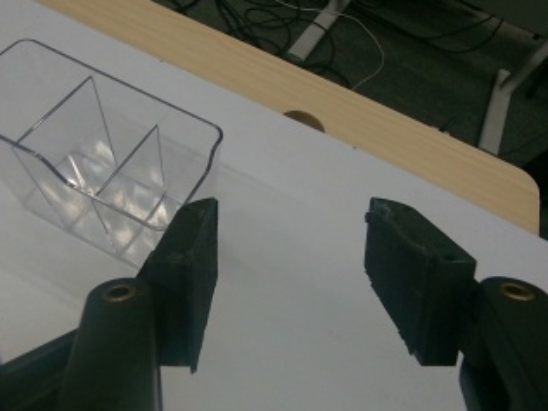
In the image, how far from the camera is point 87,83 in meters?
0.213

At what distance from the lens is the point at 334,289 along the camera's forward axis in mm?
275

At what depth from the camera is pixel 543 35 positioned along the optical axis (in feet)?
4.468

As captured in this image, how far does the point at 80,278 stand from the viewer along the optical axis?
0.800 feet

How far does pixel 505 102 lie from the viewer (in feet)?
4.777

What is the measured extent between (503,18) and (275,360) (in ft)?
5.346

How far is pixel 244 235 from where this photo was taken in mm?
282

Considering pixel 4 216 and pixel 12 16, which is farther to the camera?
pixel 12 16

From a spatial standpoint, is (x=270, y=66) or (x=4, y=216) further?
(x=270, y=66)

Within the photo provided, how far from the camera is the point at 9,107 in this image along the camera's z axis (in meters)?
0.225

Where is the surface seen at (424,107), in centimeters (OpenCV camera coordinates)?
(54.7, -35.7, 138.9)

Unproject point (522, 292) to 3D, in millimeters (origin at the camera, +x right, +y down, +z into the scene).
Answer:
(44, 15, 68)

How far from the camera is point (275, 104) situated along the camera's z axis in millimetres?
391

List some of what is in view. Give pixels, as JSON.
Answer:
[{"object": "clear plastic organizer", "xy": [82, 154]}]

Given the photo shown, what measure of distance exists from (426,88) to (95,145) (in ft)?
4.698

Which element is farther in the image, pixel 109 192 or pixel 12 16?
pixel 12 16

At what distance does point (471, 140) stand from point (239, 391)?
4.506 feet

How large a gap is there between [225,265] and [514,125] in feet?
5.072
